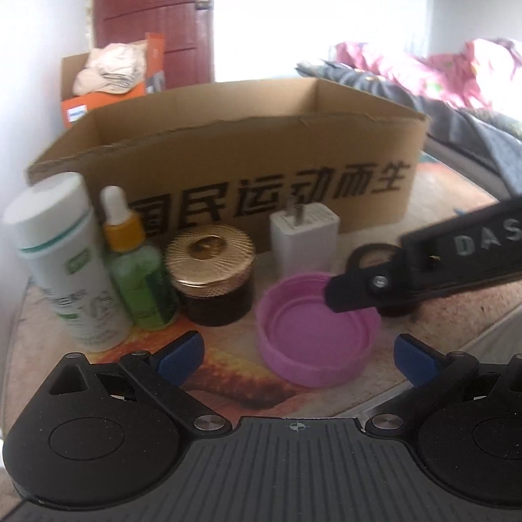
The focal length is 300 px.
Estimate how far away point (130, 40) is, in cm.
124.9
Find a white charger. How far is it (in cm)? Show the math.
Position in the image: (304, 241)
Edge pixels: (270, 238), (338, 229)
Size in the image = √((338 − 270)² + (238 − 229)²) = 69 px
True size ≈ 4.7 cm
Distance from the camera = focal length × true size / size in the image = 300 × 4.7 / 69 = 20.4 cm
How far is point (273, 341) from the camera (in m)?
0.172
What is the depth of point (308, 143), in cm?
19.0
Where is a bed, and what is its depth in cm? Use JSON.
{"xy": [439, 60], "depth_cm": 96.8}
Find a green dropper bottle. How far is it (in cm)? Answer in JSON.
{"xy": [137, 273], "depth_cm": 14.9}
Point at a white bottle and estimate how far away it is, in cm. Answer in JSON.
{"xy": [65, 257], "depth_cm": 11.7}
